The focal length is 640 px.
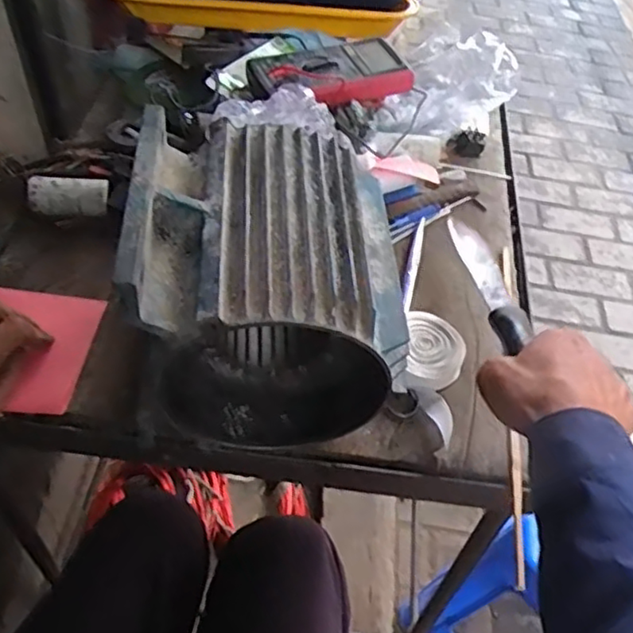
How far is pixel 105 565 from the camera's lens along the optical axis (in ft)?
2.144

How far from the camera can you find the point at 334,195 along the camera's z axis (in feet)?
1.499

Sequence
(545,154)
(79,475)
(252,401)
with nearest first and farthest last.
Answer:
(252,401) < (79,475) < (545,154)

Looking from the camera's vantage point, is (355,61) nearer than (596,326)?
Yes

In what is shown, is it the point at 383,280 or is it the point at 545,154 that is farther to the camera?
the point at 545,154

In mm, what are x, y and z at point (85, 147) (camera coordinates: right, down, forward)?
(-271, -198, 743)

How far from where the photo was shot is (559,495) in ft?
1.134

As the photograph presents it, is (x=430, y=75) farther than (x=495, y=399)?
Yes

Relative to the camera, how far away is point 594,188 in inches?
88.30

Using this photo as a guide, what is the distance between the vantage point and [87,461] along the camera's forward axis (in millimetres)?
1050

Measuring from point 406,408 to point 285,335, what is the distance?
5.05 inches

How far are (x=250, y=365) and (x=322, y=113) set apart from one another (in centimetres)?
26.7

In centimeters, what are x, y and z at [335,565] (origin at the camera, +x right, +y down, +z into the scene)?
(2.0, 25.9, 66.3)

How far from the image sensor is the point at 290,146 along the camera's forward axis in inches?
18.80

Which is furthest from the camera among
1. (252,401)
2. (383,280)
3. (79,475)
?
(79,475)

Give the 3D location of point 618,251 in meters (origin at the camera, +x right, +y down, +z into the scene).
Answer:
(0.970, -0.208, 2.043)

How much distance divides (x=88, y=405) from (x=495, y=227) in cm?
47.3

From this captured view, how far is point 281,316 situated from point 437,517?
1.105 m

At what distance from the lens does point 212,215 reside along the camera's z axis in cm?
43.1

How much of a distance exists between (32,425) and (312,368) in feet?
0.792

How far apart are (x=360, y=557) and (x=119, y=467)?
1.489ft

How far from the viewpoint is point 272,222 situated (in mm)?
422

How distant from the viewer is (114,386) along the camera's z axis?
1.810 ft
